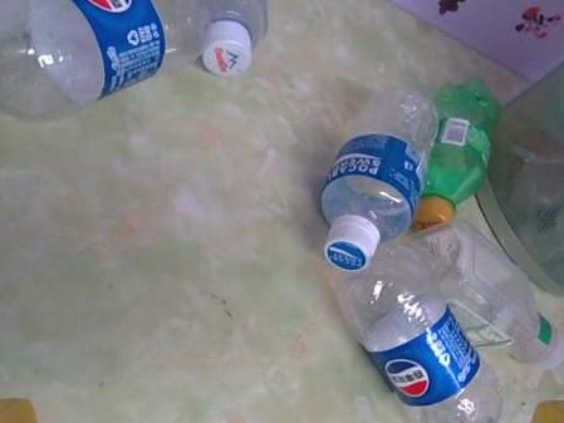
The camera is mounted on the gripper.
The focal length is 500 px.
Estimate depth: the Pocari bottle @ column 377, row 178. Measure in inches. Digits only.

12.1

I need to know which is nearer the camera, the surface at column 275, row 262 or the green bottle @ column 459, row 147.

surface at column 275, row 262

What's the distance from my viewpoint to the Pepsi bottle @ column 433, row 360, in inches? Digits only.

10.9

